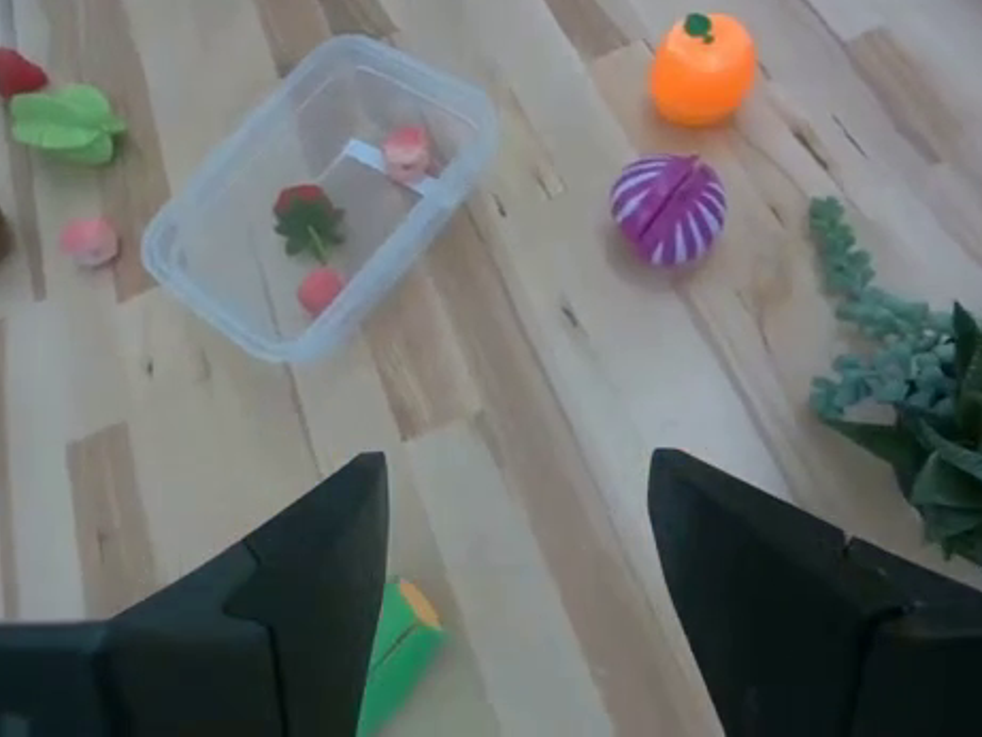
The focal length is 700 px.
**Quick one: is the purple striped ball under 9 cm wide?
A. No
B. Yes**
B

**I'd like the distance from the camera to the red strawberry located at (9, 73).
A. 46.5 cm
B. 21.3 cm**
A

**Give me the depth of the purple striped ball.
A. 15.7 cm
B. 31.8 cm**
B

